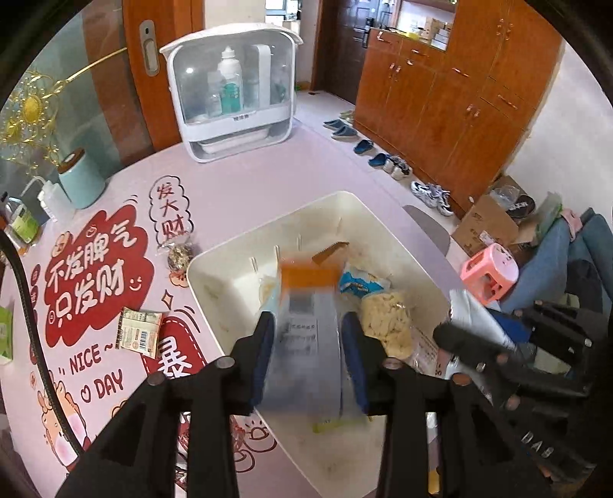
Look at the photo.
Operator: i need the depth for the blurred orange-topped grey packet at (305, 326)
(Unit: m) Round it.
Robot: 0.11 metres
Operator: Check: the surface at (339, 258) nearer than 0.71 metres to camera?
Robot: yes
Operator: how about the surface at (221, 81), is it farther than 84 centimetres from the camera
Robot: no
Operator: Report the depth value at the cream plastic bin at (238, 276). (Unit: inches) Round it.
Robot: 13 inches
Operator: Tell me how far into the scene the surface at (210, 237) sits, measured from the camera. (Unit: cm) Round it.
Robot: 37 centimetres
